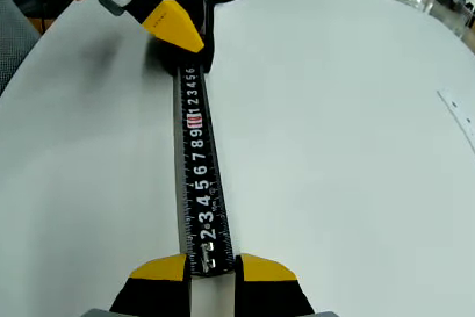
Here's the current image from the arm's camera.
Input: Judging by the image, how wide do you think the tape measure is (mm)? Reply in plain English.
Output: Width-wise, the tape measure comes in at 22 millimeters.
